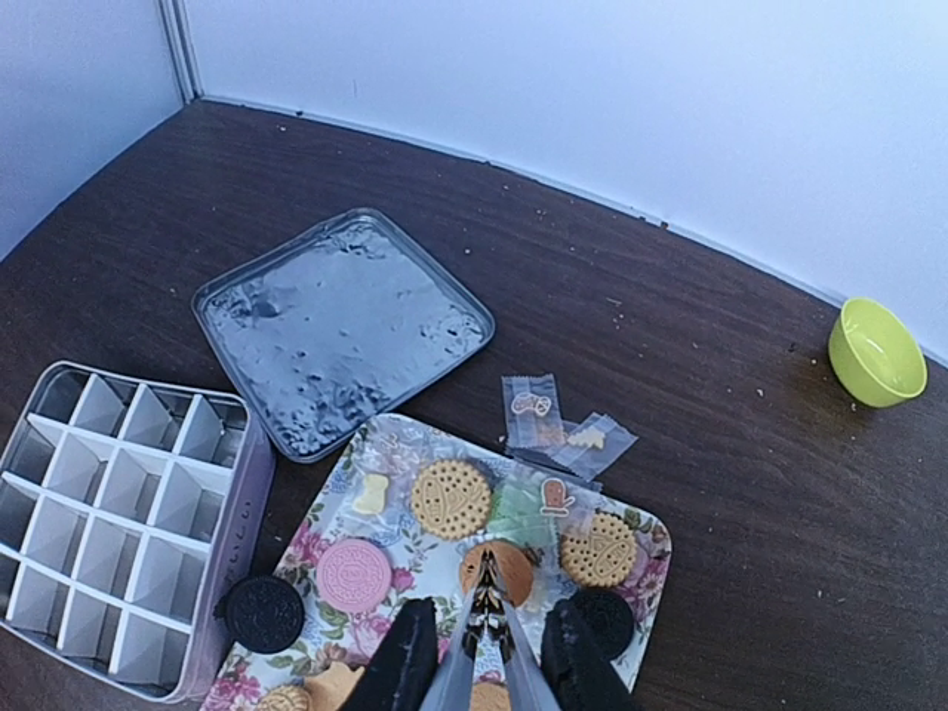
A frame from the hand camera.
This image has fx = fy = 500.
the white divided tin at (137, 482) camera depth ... 257 millimetres
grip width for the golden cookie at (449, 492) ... 45 millimetres
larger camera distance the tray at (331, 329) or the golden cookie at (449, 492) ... the tray
